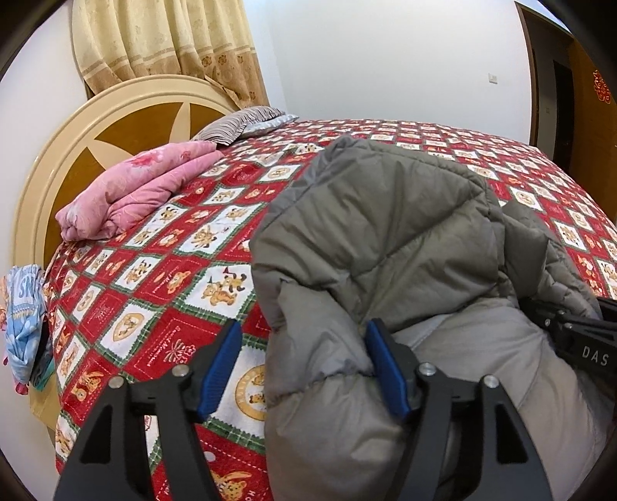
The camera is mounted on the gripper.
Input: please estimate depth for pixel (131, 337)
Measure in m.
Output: 0.213 m
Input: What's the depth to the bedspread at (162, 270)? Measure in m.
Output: 0.311 m
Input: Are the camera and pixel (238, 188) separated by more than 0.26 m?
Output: yes
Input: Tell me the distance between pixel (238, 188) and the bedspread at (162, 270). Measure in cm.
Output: 29.1 cm
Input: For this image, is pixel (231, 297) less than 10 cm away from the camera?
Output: no
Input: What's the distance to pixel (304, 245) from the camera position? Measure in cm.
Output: 12.5 cm
